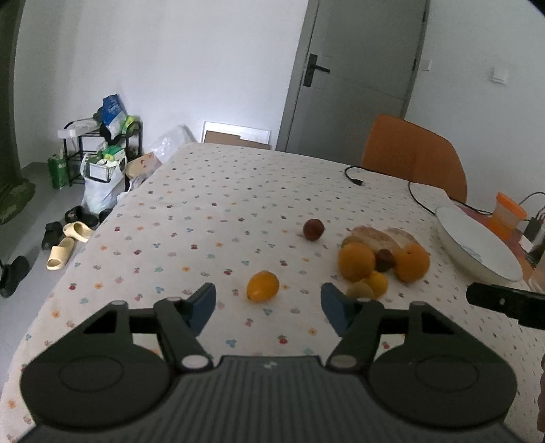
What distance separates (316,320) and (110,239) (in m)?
0.206

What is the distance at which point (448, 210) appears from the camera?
0.383m

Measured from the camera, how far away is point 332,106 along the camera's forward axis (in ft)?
4.958

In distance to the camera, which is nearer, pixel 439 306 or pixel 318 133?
pixel 439 306

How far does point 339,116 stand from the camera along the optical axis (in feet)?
5.076

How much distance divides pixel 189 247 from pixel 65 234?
1.403 metres

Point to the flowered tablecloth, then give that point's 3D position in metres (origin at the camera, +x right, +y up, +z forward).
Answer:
[211, 211], at (-0.071, 0.020, 0.293)

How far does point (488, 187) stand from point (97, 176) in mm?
2115

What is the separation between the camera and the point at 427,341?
61 mm

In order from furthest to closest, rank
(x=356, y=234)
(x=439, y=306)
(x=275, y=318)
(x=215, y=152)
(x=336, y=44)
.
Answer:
(x=336, y=44), (x=215, y=152), (x=356, y=234), (x=439, y=306), (x=275, y=318)

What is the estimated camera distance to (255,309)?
0.626ft

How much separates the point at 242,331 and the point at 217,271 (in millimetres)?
64

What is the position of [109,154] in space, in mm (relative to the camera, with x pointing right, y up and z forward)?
(-987, 451, 1268)

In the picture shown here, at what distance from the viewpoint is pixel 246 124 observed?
5.188 feet

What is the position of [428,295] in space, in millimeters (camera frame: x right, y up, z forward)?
(173, -74, 236)

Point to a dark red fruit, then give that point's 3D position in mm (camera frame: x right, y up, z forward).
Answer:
(313, 229), at (46, -1, 277)

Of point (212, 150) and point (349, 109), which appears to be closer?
point (212, 150)

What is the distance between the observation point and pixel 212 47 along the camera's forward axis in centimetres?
127.6

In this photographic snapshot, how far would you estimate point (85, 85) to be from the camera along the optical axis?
1259 millimetres
